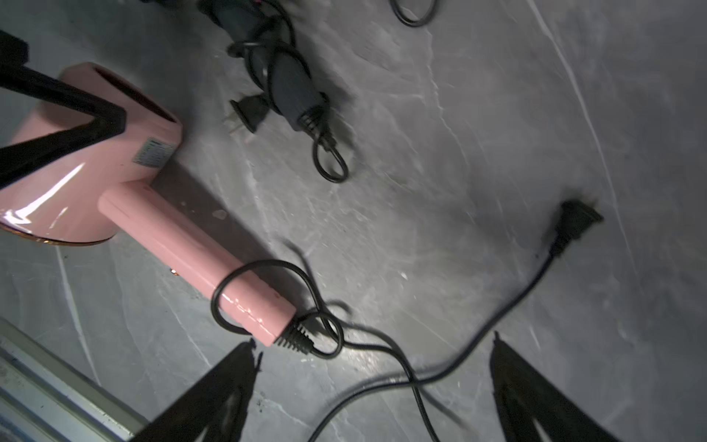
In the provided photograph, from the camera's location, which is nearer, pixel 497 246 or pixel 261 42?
pixel 261 42

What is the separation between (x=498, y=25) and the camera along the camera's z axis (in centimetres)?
22.0

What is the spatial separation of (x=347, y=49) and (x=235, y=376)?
9.55 inches

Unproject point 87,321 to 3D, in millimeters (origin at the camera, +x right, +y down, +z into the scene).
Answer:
(-270, 96, 241)

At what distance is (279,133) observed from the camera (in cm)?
23.1

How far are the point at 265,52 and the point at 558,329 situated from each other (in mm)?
318

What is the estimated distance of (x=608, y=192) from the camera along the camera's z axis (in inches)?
8.32

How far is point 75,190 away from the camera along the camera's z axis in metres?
0.168

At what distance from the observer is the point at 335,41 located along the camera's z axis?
0.229 meters

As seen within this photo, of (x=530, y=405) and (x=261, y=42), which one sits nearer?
(x=530, y=405)

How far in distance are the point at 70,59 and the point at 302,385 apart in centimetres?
37.5

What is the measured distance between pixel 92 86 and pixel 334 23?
18.7cm

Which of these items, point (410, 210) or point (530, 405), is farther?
point (410, 210)

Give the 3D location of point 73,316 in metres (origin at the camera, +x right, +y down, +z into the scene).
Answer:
(-0.285, 0.093, 0.242)

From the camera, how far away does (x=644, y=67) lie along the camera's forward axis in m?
0.211

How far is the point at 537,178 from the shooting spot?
0.707ft

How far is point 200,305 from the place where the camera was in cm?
23.4

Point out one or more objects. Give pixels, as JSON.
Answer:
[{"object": "cord", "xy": [267, 262]}]
